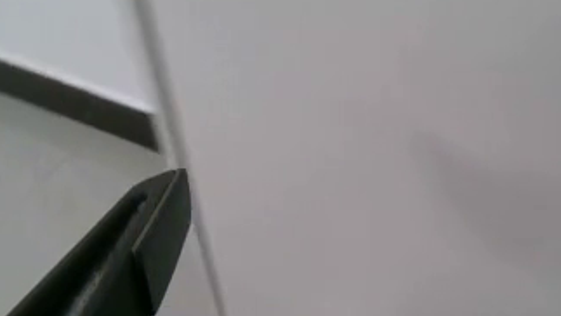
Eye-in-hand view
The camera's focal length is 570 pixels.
How far is the surface at x=541, y=19 from me, looking through this camera?
Answer: 20.0 centimetres.
How far is the surface at x=554, y=25 from me, looking through this camera?
Answer: 19.9 centimetres.
How far is the surface at x=336, y=108 from me, looking through this camera?
Answer: 27.7 centimetres.
How far is the surface at x=39, y=4 from me, looking through this camera?
Answer: 82.0 centimetres.
